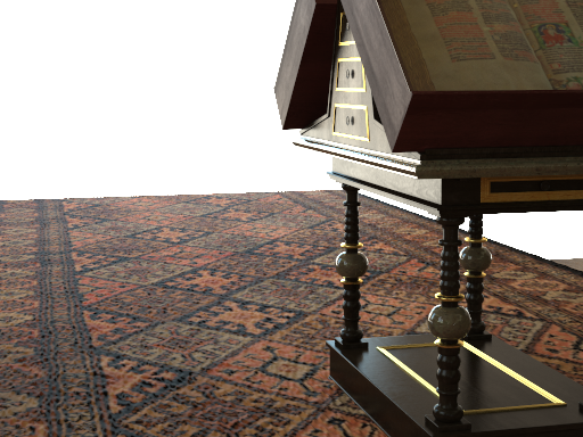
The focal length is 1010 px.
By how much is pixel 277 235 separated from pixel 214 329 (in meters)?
3.50

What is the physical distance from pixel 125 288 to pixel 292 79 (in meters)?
2.87

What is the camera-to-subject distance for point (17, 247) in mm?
8665

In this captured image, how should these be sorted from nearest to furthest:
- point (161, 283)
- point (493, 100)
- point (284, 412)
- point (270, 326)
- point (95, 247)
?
point (493, 100) < point (284, 412) < point (270, 326) < point (161, 283) < point (95, 247)

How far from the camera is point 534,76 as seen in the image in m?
3.32

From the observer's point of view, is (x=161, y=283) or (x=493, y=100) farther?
(x=161, y=283)

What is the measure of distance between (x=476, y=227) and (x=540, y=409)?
47.1 inches

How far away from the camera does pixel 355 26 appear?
367 cm

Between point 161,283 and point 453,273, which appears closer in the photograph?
point 453,273

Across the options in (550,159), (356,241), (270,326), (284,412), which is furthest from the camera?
(270,326)

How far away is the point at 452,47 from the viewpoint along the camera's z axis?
3351 mm

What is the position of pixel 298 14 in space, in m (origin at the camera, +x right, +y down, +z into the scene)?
(0.03, -0.91, 4.44)

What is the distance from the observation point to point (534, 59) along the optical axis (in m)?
3.38

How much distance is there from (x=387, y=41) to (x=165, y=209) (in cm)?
794

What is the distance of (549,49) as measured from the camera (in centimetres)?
343

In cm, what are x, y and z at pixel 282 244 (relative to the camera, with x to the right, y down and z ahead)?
(-8, 22, 883)

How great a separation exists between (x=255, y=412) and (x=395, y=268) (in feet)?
11.4

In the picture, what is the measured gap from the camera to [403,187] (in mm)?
3880

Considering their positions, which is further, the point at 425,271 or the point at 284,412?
the point at 425,271

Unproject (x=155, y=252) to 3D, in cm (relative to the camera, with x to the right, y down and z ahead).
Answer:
(-113, 28, 841)

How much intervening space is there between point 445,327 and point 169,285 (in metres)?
3.76

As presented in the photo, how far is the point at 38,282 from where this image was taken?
716 centimetres

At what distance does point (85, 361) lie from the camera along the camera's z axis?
5.23 m
